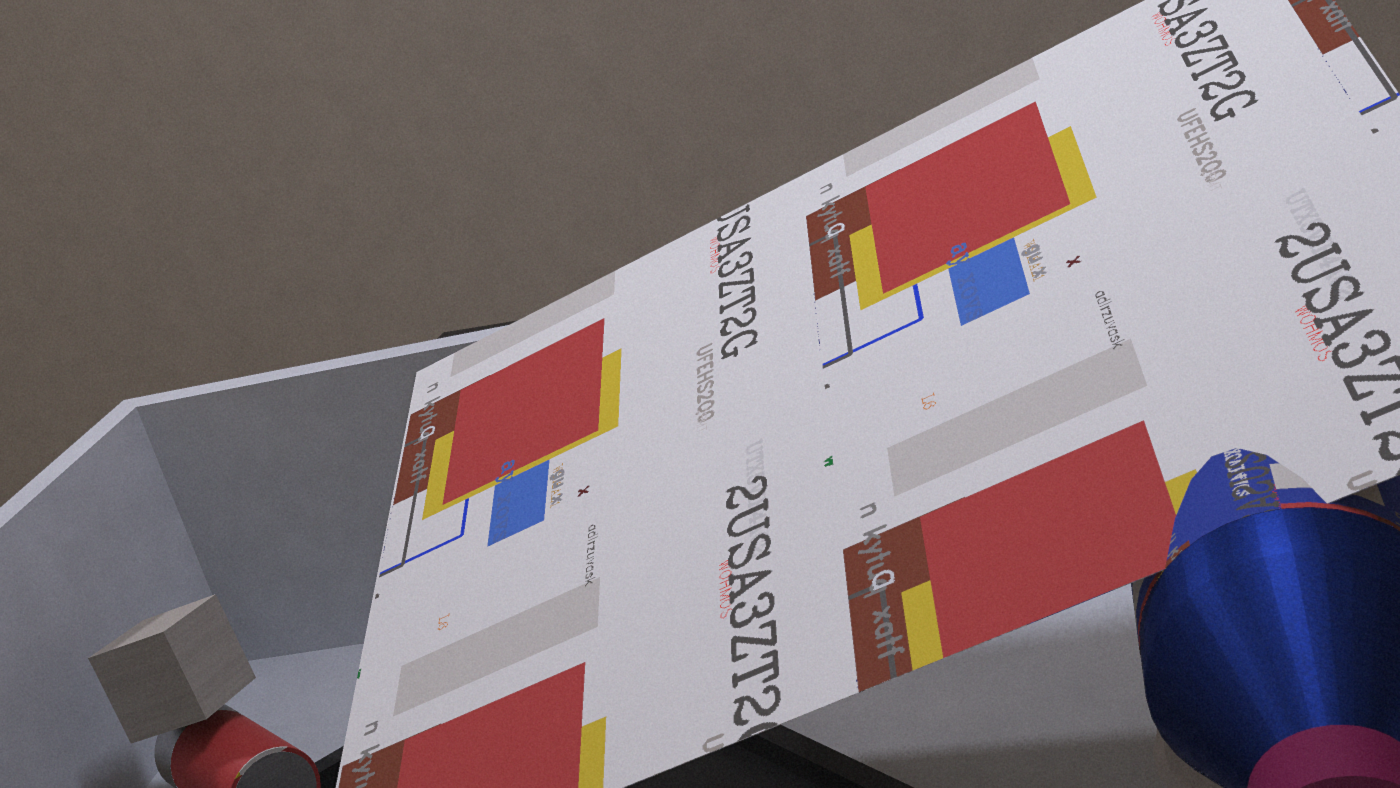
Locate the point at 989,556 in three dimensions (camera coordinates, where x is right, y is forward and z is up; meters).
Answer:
(0.062, 0.372, -0.035)

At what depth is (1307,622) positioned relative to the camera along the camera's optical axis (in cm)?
31.4

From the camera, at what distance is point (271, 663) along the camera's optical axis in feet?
2.335

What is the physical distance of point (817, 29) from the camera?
2871 mm

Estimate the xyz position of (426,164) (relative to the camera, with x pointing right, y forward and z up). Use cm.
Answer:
(-49.4, 315.7, 41.5)

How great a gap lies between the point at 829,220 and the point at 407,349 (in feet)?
0.707

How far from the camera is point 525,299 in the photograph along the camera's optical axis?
3220mm

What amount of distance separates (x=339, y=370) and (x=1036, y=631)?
274 mm

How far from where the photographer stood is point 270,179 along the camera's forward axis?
325.4 centimetres

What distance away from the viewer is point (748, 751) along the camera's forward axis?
0.557m

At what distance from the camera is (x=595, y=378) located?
1.677 feet

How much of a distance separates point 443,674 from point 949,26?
2501 millimetres

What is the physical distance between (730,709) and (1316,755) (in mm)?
130

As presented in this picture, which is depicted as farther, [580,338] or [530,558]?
[580,338]

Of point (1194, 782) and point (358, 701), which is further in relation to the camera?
point (358, 701)

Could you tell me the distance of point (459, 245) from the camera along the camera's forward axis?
320.9cm

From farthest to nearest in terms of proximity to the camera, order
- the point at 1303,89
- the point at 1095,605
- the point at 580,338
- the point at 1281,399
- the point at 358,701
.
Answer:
the point at 1095,605
the point at 580,338
the point at 358,701
the point at 1303,89
the point at 1281,399
